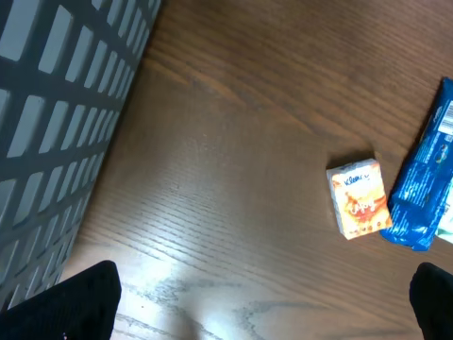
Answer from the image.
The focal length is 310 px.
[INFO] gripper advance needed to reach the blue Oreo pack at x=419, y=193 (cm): 21.5
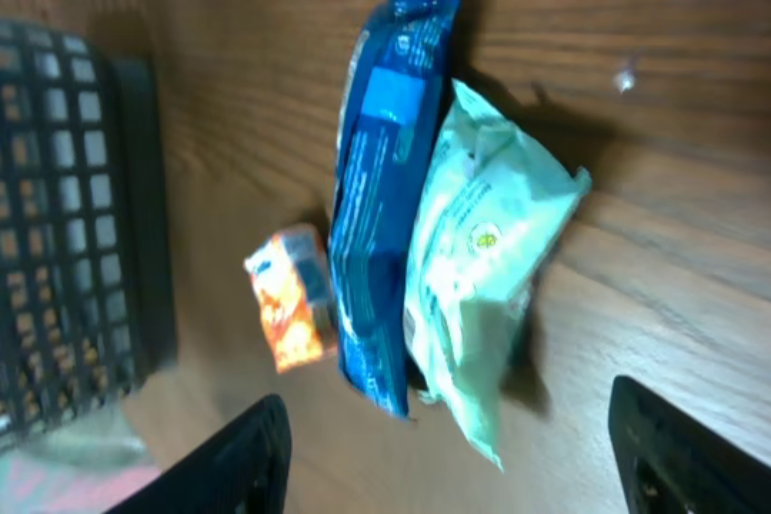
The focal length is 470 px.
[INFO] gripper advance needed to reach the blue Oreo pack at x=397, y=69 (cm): 10.2
